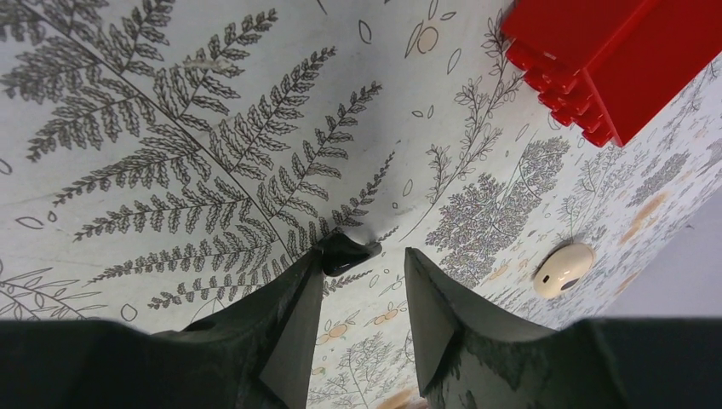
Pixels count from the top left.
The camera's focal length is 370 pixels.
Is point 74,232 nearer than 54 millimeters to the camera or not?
No

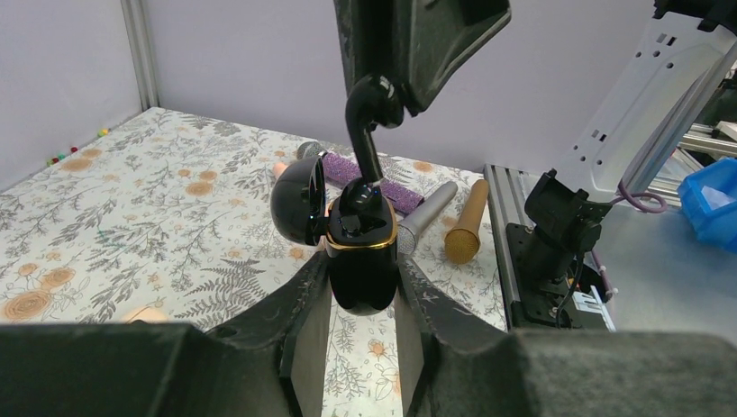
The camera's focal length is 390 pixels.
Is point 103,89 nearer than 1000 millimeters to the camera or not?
Yes

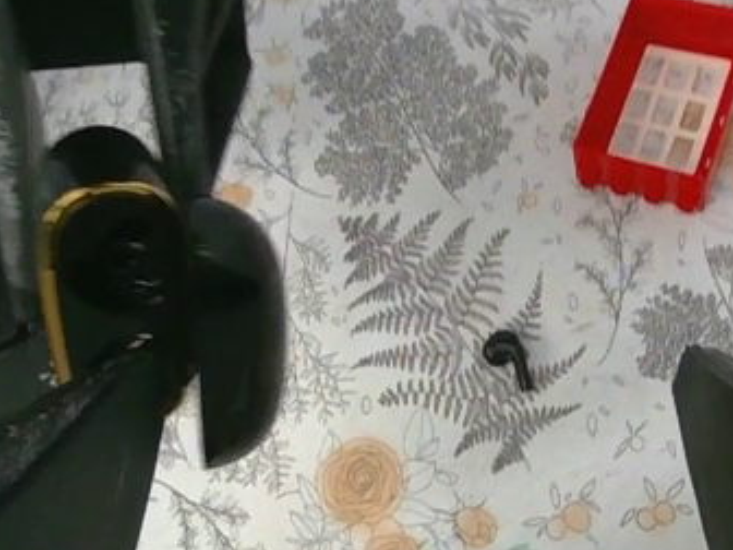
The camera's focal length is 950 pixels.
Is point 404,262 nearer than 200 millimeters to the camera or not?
No

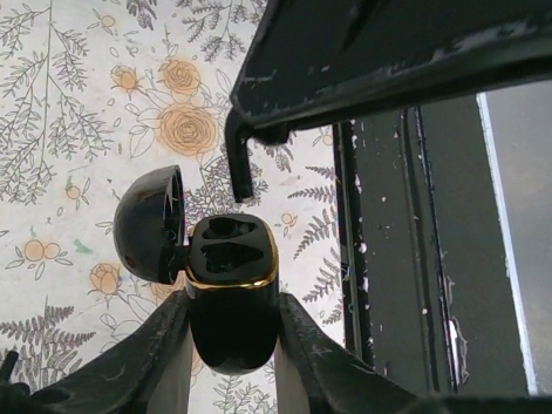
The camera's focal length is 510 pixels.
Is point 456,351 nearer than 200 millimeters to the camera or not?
No

